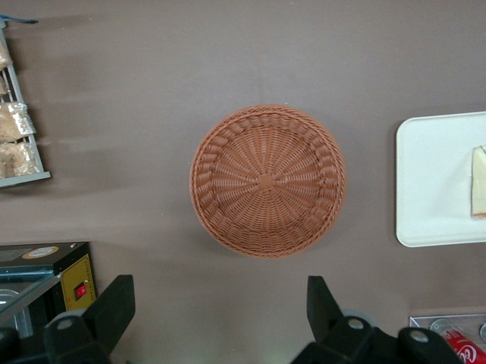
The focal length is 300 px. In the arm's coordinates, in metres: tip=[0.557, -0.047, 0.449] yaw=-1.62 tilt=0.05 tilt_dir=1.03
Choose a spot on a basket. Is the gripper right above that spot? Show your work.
Basket: pixel (267, 180)
Going straight down, the gripper lands at: (247, 181)
Offset right in the image ≈ 0.041 m
Offset up in the image ≈ 0.000 m
Image right, in the arm's axes = (cos(yaw), sin(yaw)) = (cos(-1.62), sin(-1.62)) = (-0.049, -0.999)
Image up, in the arm's axes = (-sin(yaw), cos(yaw)) = (0.999, -0.049)
Move = offset right × image right + offset up × image up = 0.041 × (-0.049, -0.999) + 0.000 × (0.999, -0.049) = (-0.002, -0.041) m
Goal = tip + move = (0.557, -0.047) + (-0.002, -0.041) = (0.555, -0.088) m
Length of the move = √((-0.002)² + (-0.041)²) = 0.041 m
Lined up (within 0.02 m)? 0.041 ≥ 0.02, so no
